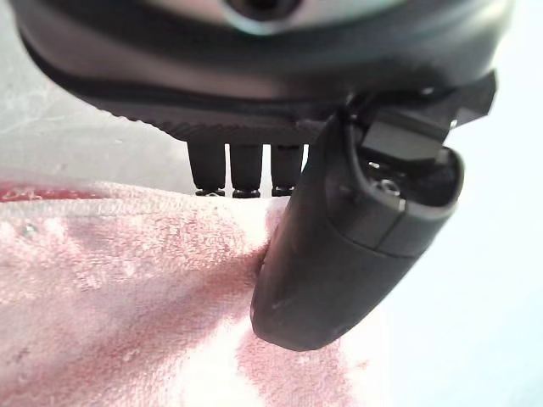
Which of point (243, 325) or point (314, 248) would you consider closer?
point (314, 248)

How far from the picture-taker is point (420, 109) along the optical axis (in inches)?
1.88

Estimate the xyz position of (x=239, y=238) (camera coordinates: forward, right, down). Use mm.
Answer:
(115, -15, 11)

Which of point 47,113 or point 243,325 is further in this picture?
point 47,113

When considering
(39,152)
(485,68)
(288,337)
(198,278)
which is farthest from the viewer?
(39,152)

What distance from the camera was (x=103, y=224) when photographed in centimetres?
11.7

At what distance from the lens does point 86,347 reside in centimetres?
11.7

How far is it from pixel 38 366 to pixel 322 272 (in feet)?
0.46

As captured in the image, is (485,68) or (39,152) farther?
(39,152)

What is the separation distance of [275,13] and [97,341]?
0.14 meters

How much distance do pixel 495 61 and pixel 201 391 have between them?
138 millimetres

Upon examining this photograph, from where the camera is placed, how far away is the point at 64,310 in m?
0.12

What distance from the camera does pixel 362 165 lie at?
0.05 meters

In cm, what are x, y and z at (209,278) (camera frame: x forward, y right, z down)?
(11.2, -2.8, 2.8)

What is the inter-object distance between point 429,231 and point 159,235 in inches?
4.02

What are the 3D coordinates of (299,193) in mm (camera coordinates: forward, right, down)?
(65, 7, -5)

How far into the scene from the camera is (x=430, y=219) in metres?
0.05

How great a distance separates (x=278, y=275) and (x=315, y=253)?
19 millimetres

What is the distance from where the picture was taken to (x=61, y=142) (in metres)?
0.19

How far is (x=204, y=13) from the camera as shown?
3.9 centimetres

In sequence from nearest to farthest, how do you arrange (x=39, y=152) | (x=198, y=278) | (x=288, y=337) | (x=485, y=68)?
(x=485, y=68), (x=288, y=337), (x=198, y=278), (x=39, y=152)

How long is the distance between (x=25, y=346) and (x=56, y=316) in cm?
1.7

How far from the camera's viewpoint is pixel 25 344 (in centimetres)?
11.4
